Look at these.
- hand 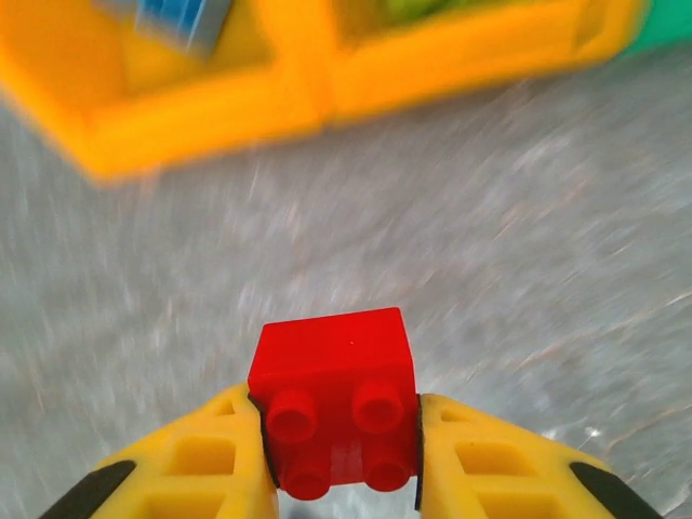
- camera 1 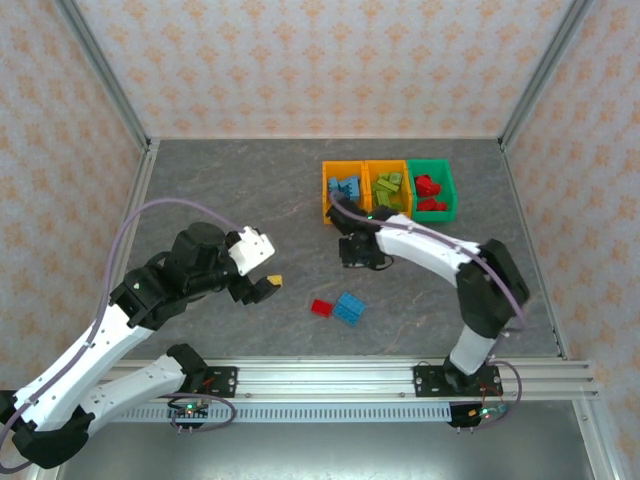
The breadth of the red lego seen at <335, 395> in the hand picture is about three centimetres.
